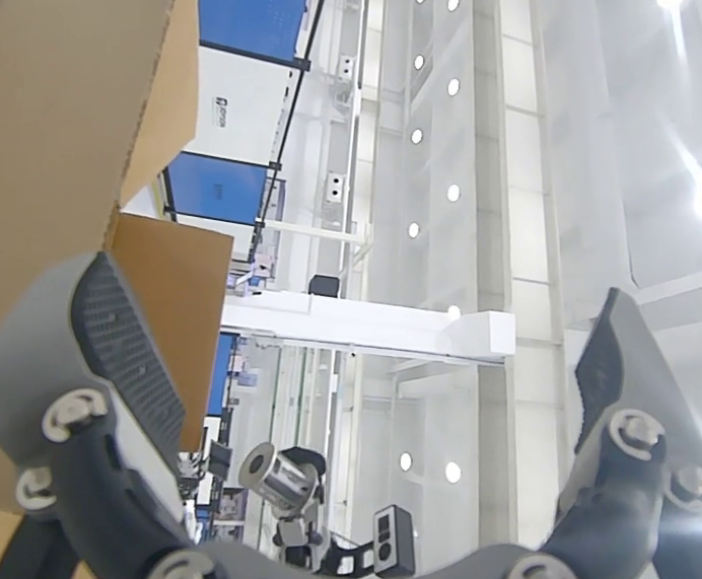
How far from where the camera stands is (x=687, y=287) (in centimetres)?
403.2

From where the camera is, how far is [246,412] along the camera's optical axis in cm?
734.7

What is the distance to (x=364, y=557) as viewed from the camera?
53.7cm

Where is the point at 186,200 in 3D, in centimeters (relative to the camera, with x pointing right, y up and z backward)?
(-171.4, 93.5, -503.7)

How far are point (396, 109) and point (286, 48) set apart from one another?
517.3 cm

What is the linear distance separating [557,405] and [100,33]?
5.63 meters

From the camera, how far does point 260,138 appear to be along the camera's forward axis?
3.93m

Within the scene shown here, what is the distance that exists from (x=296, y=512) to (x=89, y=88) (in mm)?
489

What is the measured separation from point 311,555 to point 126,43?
1.768 ft

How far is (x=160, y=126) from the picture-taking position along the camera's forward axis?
44.4 centimetres

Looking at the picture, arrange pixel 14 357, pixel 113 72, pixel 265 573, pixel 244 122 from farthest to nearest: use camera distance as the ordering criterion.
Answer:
pixel 244 122 > pixel 113 72 > pixel 14 357 > pixel 265 573

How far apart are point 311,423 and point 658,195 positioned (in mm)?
5491

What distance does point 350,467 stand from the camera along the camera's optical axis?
6950 mm

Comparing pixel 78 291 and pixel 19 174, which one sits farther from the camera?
pixel 19 174

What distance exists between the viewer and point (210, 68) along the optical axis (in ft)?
10.49

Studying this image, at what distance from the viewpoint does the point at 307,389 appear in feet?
24.75

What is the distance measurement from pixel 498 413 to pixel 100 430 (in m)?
5.87

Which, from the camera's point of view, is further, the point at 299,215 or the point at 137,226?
the point at 299,215

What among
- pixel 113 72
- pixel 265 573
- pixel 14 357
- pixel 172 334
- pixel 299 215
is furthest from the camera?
pixel 299 215

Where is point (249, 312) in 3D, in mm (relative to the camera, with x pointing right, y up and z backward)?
(-1298, -296, -6283)

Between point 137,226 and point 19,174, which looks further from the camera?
point 137,226

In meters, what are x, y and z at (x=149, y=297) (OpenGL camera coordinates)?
(-0.201, -0.008, -0.488)

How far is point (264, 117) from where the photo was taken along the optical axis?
3.66 meters
